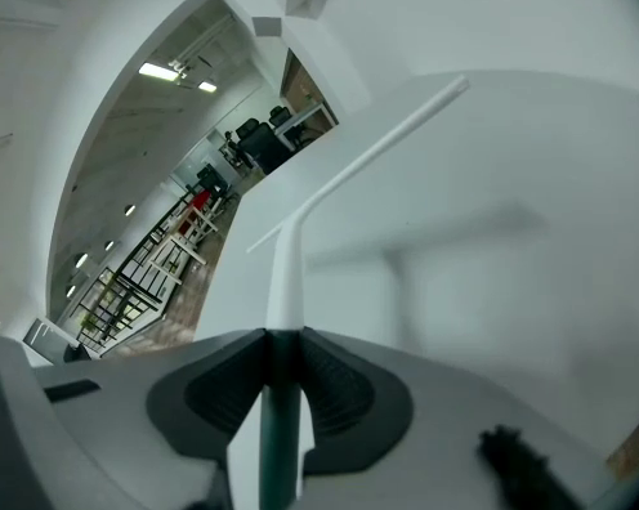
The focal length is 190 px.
Give me the range from the camera to pixel <211, 139>. In centimeters, please. -> 422.3
How far does pixel <401, 160> lie from the point of view of this shot, in centimeters? -> 31.7
checking depth order, pixel <452, 151> or pixel <191, 292> nearer the camera? -> pixel <452, 151>
I want the one farther from the camera, pixel <132, 290> or pixel <300, 186>. -> pixel <132, 290>
